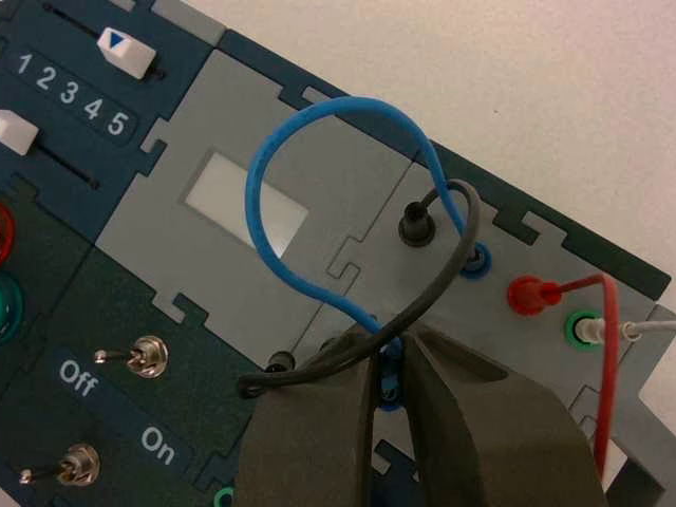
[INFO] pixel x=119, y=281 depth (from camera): 19.5 cm
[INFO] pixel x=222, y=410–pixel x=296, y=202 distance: 8.7 cm
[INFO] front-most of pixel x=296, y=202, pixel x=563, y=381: pixel x=563, y=381
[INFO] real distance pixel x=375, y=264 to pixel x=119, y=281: 10.9 cm
